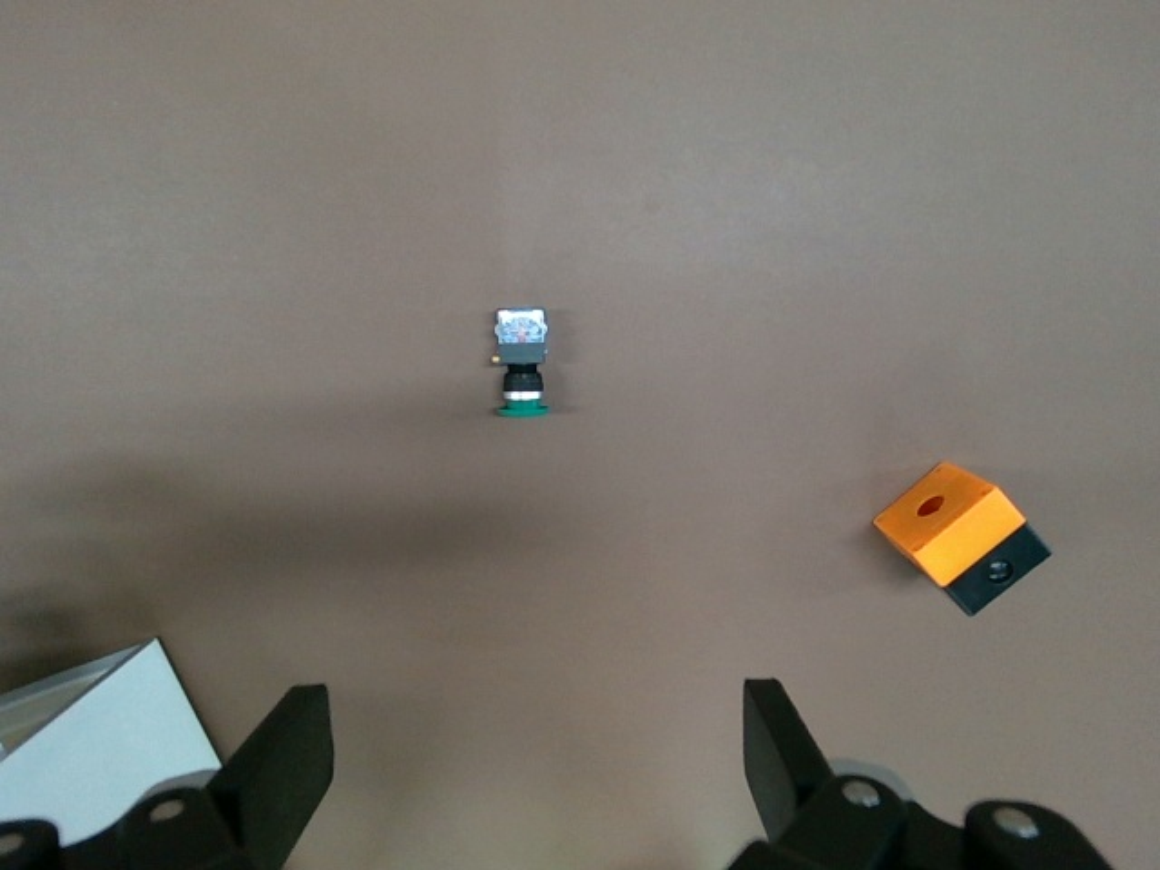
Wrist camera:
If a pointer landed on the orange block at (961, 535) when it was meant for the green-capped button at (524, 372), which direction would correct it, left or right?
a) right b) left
b

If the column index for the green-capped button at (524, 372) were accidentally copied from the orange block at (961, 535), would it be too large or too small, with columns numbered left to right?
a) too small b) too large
b

